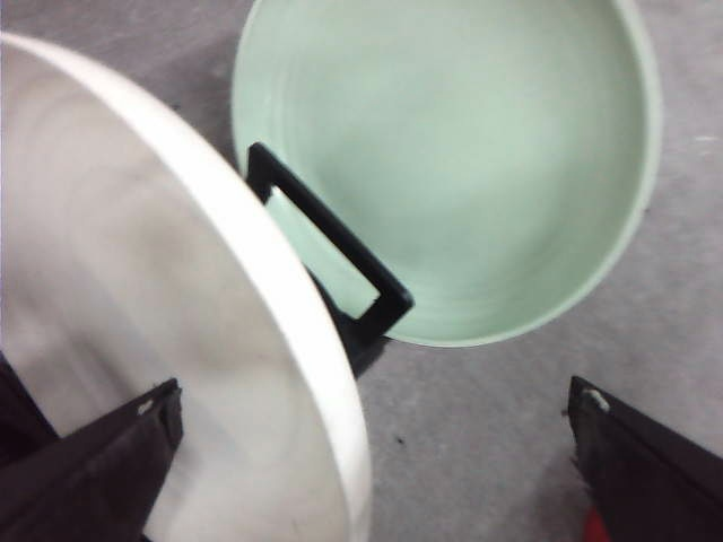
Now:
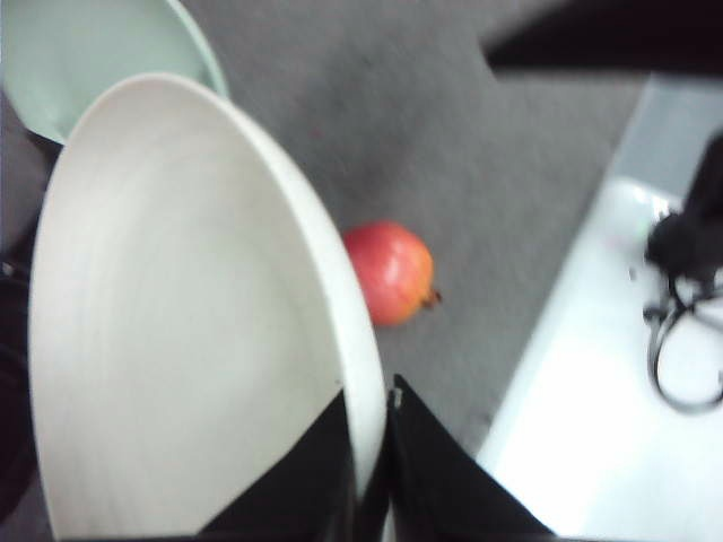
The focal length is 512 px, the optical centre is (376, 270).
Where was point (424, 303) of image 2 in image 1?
out of view
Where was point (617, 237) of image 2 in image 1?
out of view
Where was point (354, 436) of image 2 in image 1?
moved
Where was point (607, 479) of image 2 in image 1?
out of view
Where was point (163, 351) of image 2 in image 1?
out of view
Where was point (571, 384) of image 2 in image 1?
out of view
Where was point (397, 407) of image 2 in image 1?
on the gripper
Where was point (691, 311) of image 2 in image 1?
out of view
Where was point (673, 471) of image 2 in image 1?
out of view
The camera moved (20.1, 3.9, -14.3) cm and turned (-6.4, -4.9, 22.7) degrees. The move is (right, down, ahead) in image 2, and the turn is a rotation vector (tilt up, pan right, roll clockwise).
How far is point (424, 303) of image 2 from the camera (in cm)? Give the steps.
In image 1: out of view, so can't triangulate
Depth by eye ≈ 39.6 cm
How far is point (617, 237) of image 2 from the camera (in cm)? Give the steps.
In image 1: out of view, so can't triangulate
Depth by eye ≈ 44.7 cm
